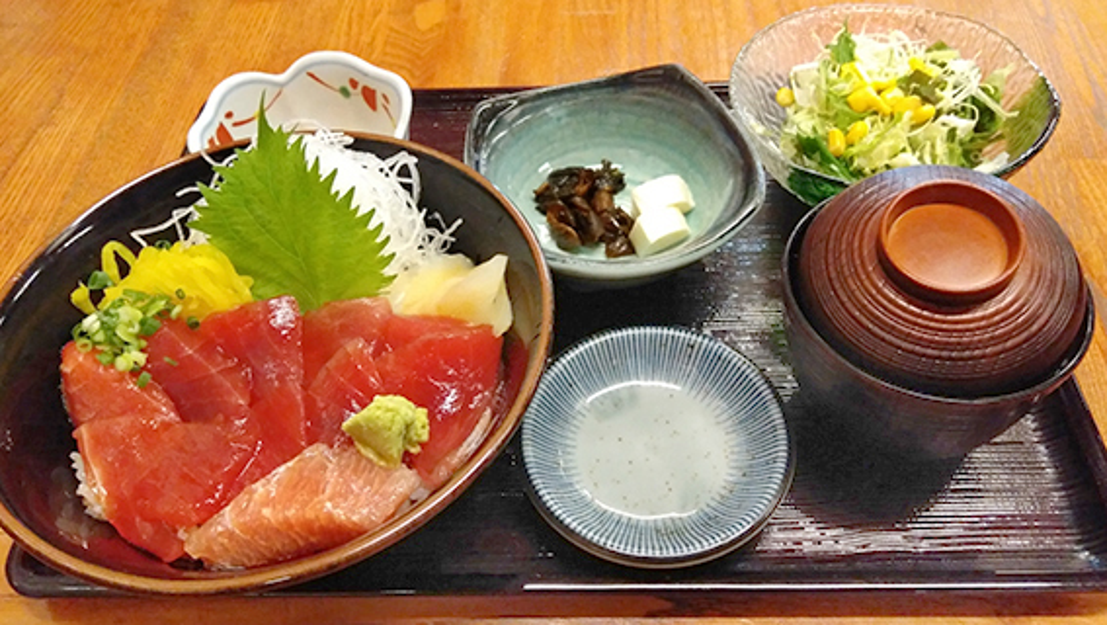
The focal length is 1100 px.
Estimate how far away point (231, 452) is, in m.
0.365
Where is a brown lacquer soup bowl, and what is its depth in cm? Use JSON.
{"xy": [932, 307], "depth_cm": 36.5}
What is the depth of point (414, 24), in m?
0.630
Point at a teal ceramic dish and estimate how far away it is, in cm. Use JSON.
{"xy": [637, 147], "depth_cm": 52.1}
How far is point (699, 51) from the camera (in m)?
0.606
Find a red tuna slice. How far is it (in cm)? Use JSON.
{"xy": [303, 508], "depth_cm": 34.2}
